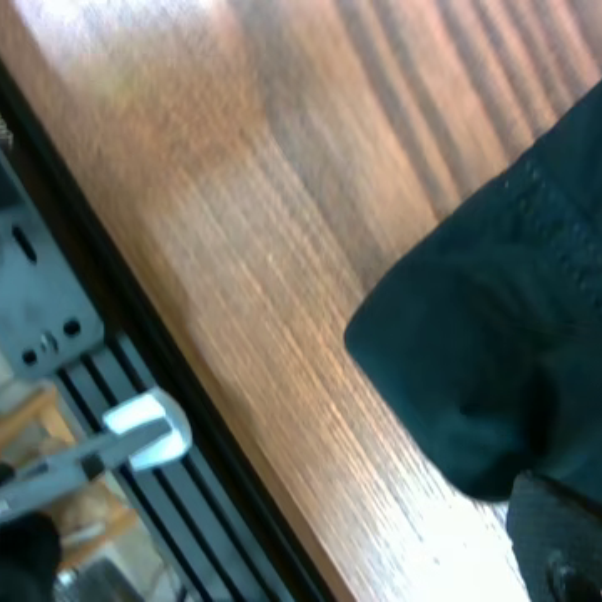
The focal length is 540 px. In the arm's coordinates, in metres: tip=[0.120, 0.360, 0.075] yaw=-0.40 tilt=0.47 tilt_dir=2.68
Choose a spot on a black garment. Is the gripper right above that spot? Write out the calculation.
Black garment: pixel (576, 333)
Where the gripper would land: (376, 336)
Gap right in the image: about 0.048 m
Gap up in the image: about 0.009 m
Image right, in the arm's axes = (cos(yaw), sin(yaw)) = (cos(-0.40), sin(-0.40)) = (0.921, -0.389)
Image up, in the arm's axes = (-sin(yaw), cos(yaw)) = (0.389, 0.921)
Move = gap right * image right + gap up * image up = 0.048 * (0.921, -0.389) + 0.009 * (0.389, 0.921) = (0.048, -0.010) m
New position = tip + move = (0.120, 0.360) + (0.048, -0.010) = (0.168, 0.350) m
Distance to move = sqrt(0.048^2 + (-0.010)^2) = 0.049 m
Lined up (within 0.02 m)? 0.049 >= 0.02, so no
